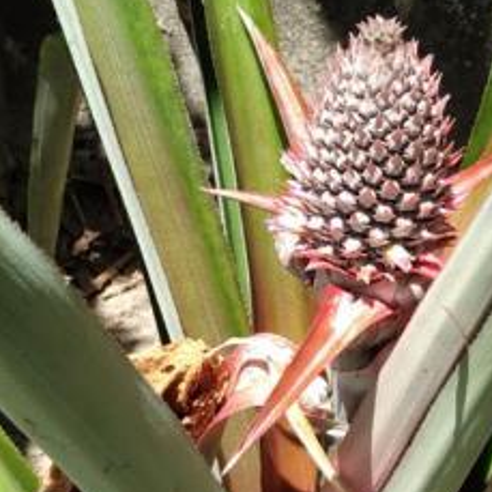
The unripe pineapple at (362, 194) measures 7.7 cm across.
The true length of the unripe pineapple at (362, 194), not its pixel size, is 15.0 cm.
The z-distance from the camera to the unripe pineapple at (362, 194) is 48.6 cm.
